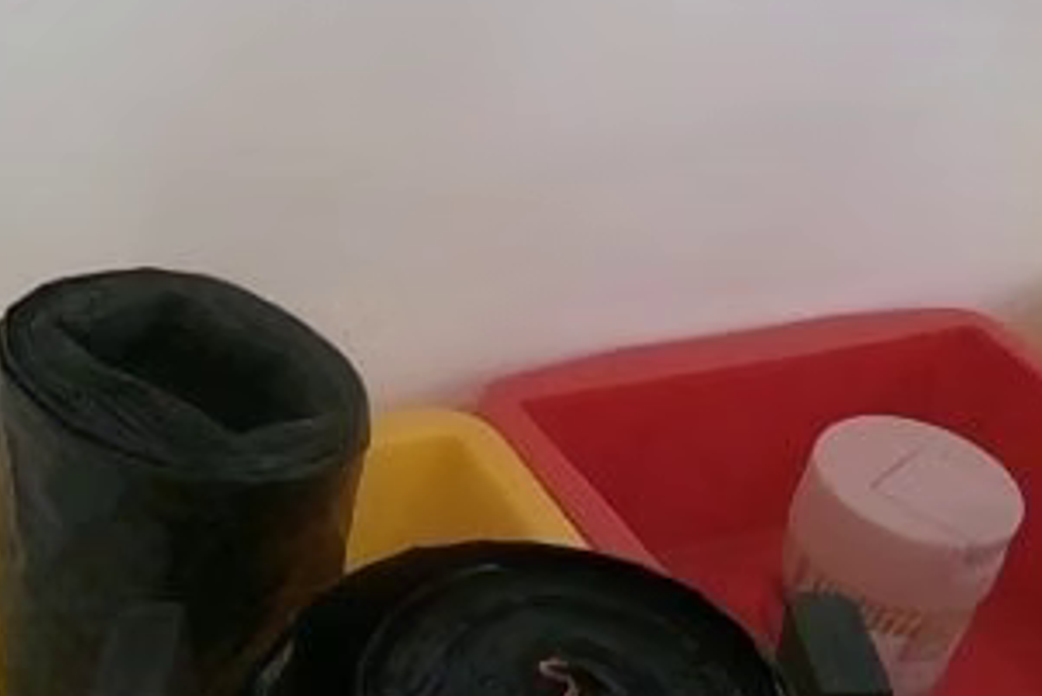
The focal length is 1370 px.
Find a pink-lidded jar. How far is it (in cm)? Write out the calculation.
Location: (908, 514)
Opposite edges: (795, 501), (976, 602)
Size in the image = √((976 − 795)² + (602 − 501)²) = 207 px
Real size ≈ 5.0 cm
Depth = focal length × real size / size in the image = 1370 × 5.0 / 207 = 33.1 cm
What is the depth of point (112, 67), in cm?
27.4
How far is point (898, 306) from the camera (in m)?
0.440
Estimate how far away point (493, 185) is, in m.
0.336
